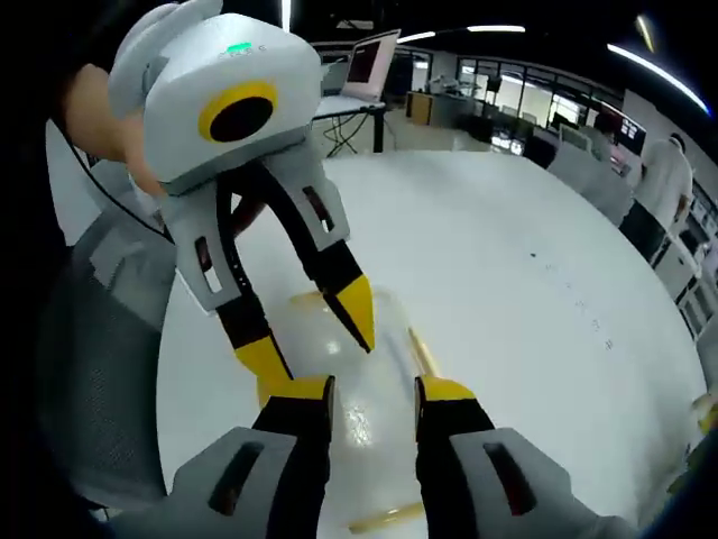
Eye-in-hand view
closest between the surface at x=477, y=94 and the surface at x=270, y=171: The surface at x=270, y=171
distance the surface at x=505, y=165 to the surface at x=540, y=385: 0.737 meters
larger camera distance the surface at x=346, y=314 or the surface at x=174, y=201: The surface at x=346, y=314
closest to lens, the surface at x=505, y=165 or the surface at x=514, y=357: The surface at x=514, y=357
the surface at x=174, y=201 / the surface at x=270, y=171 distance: 0.052 meters
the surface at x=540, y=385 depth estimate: 0.192 meters
